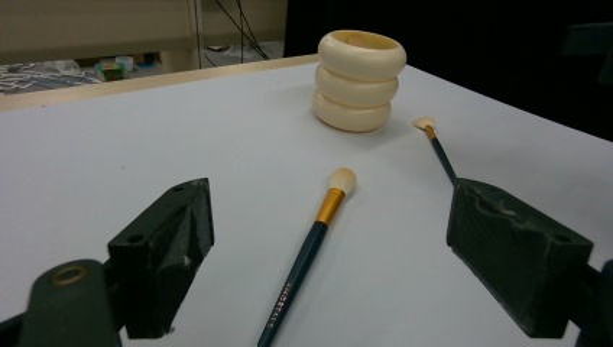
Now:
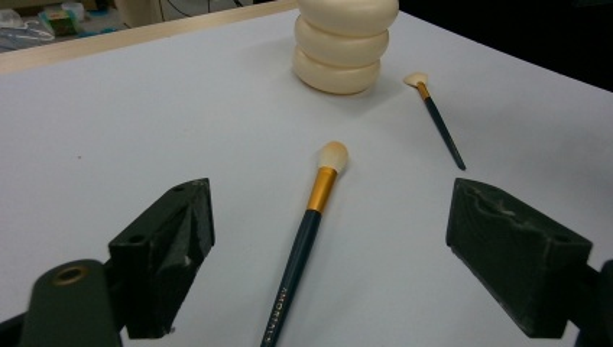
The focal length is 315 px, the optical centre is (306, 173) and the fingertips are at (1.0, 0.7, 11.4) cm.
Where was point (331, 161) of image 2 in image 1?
[340, 183]
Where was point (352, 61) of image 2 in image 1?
[364, 102]
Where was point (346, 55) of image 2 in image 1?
[359, 97]
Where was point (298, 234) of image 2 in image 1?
[305, 242]
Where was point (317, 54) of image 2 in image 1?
[334, 95]
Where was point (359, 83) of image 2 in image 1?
[370, 122]
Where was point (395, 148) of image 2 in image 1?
[401, 178]
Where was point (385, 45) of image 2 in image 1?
[395, 90]
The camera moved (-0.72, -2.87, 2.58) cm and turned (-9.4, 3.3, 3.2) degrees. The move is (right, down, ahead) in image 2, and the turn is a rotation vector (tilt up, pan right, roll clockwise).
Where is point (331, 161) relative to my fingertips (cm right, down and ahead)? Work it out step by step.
In image 1: (340, 183)
Lens distortion: small
With the camera's turn undone = (340, 183) rotated by (9.4, -3.3, -3.2) degrees = (321, 130)
Shift in y = 130 - 161 = -31 px
Pixels from centre = 130 - 173 = -43 px
Depth = (focal length · move down - pixels from centre · move ahead) / shift = (315 · (-2.87) - (-43) · 2.58) / (-31) = (-904.05 - (-110.94)) / (-31) = -793.11 / (-31) = 25.6 cm
Right of the camera = (x - centre x) · depth / focal length = (331 - 306) · 25.6 / 315 = 2.0 cm
Down from the camera = (y - centre y) · depth / focal length = (161 - 173) · 25.6 / 315 = -1.0 cm
Offset = (right, down, depth) - fingertips = (2.0, -1.0, 25.6) - (1.0, 0.7, 11.4) = (1.0, -1.7, 14.2) cm
Would closing now pinch that exact spot? no
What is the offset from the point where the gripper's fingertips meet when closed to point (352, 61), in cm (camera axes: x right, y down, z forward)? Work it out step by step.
In image 1: (364, 102)
Lens distortion: small
With the camera's turn undone = (364, 102) rotated by (9.4, -3.3, -3.2) degrees = (342, 43)
Shift in y = 43 - 61 = -18 px
Pixels from centre = 43 - 173 = -130 px
Depth = (focal length · move down - pixels from centre · move ahead) / shift = (315 · (-2.87) - (-130) · 2.58) / (-18) = (-904.05 - (-335.4)) / (-18) = -568.65 / (-18) = 31.6 cm
Right of the camera = (x - centre x) · depth / focal length = (352 - 306) · 31.6 / 315 = 4.6 cm
Down from the camera = (y - centre y) · depth / focal length = (61 - 173) · 31.6 / 315 = -11.2 cm
Offset = (right, down, depth) - fingertips = (4.6, -11.2, 31.6) - (1.0, 0.7, 11.4) = (3.6, -11.9, 20.2) cm
Would closing now pinch that exact spot? no
